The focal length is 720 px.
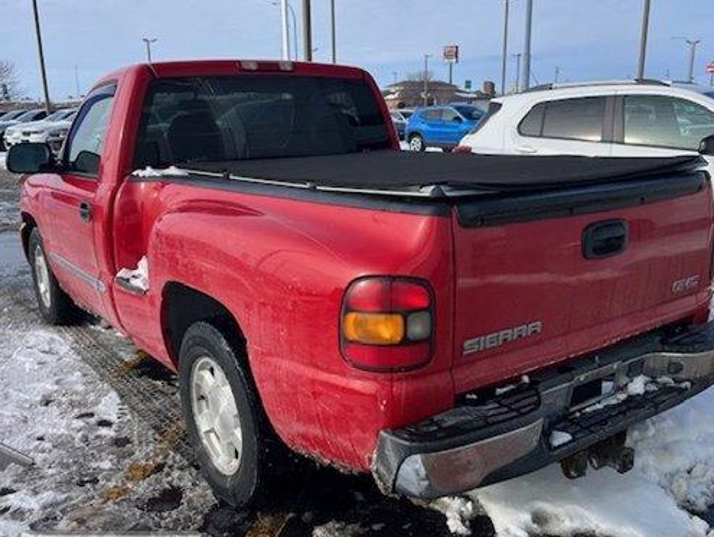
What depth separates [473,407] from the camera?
2298 mm

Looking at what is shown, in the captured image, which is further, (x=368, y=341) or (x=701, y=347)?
(x=701, y=347)

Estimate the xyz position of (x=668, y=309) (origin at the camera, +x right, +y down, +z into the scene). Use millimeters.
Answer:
(1321, 174, 3007)

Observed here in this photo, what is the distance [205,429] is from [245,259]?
996 millimetres

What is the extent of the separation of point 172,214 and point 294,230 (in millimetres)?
958

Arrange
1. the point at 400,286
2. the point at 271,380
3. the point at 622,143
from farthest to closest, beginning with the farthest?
the point at 622,143
the point at 271,380
the point at 400,286

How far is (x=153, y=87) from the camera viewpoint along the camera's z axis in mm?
3928

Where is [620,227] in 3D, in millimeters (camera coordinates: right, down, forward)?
(990, -154, 2671)

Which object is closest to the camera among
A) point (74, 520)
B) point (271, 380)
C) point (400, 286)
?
point (400, 286)

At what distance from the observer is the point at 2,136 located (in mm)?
30312

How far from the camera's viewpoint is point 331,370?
7.44ft

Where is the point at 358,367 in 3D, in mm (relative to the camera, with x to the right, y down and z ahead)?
(5, 303, 2189)

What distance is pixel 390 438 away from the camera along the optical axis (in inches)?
83.9

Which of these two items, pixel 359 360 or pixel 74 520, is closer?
pixel 359 360

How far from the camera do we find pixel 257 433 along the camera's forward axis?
2737 mm

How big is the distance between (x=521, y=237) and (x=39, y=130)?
1070 inches

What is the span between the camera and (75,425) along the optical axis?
3.92 meters

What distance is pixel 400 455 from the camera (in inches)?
83.3

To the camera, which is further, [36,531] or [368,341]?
[36,531]

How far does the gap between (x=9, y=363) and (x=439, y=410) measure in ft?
12.4

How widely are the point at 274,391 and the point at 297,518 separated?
2.50ft

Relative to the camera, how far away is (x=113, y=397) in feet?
14.1

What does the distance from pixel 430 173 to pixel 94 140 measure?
2446 millimetres
